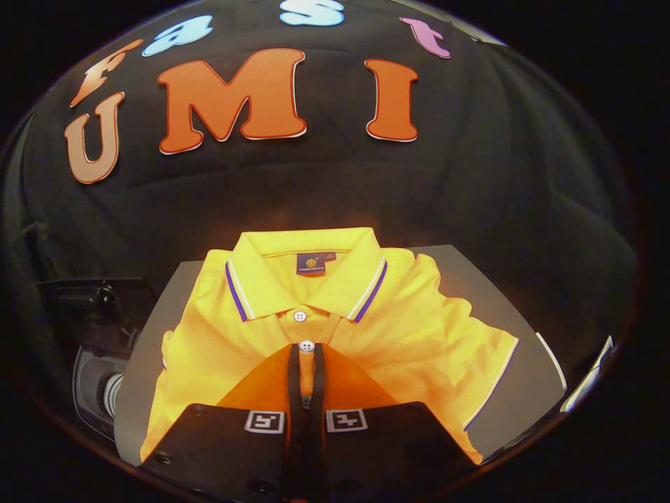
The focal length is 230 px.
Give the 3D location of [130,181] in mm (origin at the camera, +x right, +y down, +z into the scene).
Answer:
(-568, -242, 425)

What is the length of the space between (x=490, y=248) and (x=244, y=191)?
3.467 ft

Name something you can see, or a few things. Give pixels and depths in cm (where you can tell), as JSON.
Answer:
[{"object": "washing machine", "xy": [96, 363]}, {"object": "grey table", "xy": [487, 293], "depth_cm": 23.2}, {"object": "folded yellow polo shirt", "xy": [344, 328], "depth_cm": 17.2}]

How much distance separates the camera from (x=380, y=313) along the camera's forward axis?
18.5cm

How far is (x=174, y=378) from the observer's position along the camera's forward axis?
0.103 m

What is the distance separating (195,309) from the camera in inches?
6.64

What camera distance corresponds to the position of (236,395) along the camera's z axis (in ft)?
0.247

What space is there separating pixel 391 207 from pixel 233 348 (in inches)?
25.31

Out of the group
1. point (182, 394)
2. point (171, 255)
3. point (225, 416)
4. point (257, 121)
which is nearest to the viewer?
point (225, 416)

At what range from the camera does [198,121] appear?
40.1 cm

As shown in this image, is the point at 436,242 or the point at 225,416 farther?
the point at 436,242

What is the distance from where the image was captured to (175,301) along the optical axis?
203mm

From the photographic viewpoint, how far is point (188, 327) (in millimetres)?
148

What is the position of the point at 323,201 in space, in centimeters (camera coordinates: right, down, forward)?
(-3.0, -15.9, 62.3)

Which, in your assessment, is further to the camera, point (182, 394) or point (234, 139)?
point (234, 139)

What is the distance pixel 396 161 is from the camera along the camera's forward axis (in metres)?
0.598

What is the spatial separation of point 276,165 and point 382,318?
1.660 ft

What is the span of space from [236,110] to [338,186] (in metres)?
0.360
